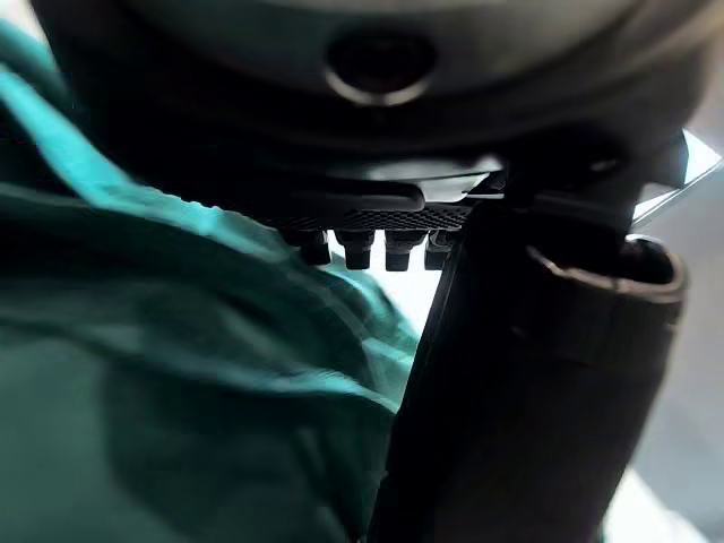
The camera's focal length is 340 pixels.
<question>What's the z-distance of the spot at pixel <328, 372> from the camera?
1) 0.133 metres
2) 0.238 metres</question>
<answer>1</answer>
<question>what's the gap in depth from the spot at pixel <388, 229> to the spot at pixel <266, 277>
1) 0.094 metres
2) 0.232 metres
3) 0.060 metres
4) 0.148 metres</question>
<answer>3</answer>
<question>Work out how far the spot at pixel <266, 277> is from the spot at pixel <420, 204>.
1) 0.312 metres
2) 0.173 metres
3) 0.096 metres</question>
<answer>3</answer>
<question>How far does the camera sit from the spot at pixel <101, 210>?
1) 0.428 metres
2) 0.227 metres
3) 0.064 metres
4) 0.120 metres</question>
<answer>4</answer>
<question>How much farther than the spot at pixel <128, 406> is the spot at pixel <95, 178> from the camera?
1) 0.033 metres
2) 0.060 metres</question>
<answer>1</answer>
<question>The spot at pixel <420, 204> — depth?
1) 0.065 metres
2) 0.032 metres
3) 0.016 metres</question>
<answer>1</answer>
<question>Calculate the distance from the spot at pixel <101, 210> to the spot at pixel <128, 406>.
1) 0.018 metres
2) 0.071 metres
3) 0.045 metres
4) 0.029 metres</question>
<answer>2</answer>
